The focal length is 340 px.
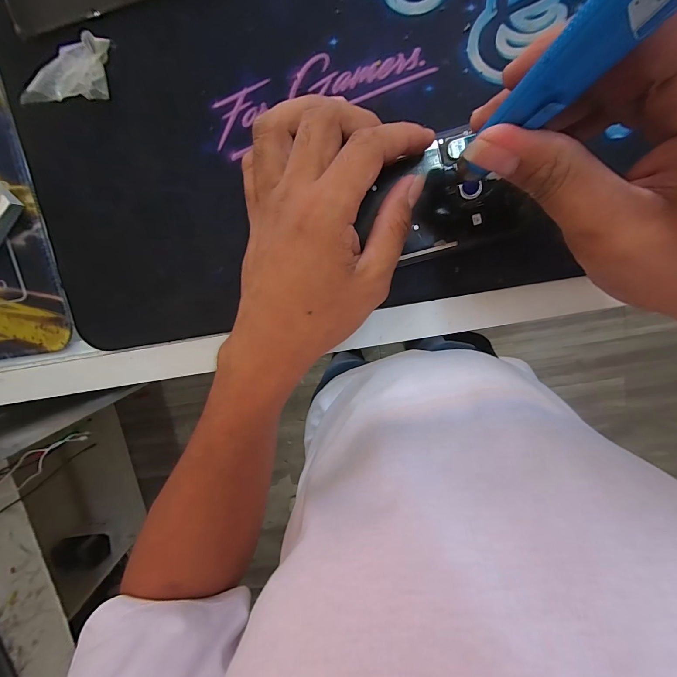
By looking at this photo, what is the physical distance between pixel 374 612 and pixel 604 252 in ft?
0.541

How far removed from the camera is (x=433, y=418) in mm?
247

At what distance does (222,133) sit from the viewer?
22.2 cm

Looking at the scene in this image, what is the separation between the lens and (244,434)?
0.215m

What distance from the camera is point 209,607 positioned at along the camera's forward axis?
0.240 meters

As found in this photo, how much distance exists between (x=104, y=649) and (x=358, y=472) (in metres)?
0.192

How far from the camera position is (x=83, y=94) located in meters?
0.213

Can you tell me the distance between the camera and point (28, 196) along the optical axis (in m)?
0.234

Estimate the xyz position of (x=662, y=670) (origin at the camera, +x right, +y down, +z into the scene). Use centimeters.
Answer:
(9.8, 10.1, 10.3)

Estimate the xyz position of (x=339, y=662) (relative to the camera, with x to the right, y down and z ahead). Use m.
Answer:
(0.000, 0.119, 0.125)

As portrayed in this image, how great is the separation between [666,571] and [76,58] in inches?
15.16

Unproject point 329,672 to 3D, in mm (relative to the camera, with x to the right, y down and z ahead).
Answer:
(-3, 122, 124)

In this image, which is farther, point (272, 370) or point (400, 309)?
point (400, 309)

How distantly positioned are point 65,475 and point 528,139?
166.8 cm

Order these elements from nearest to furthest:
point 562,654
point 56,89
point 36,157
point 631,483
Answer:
point 562,654 → point 631,483 → point 56,89 → point 36,157

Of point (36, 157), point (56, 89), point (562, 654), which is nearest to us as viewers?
point (562, 654)

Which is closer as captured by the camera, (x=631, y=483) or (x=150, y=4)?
(x=631, y=483)

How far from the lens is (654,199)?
11.9 cm

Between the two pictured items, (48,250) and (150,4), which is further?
(48,250)

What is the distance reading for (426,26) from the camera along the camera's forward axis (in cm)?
20.6

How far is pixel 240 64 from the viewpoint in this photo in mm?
215

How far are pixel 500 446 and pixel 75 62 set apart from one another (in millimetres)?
347

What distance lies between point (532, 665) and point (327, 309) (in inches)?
6.23
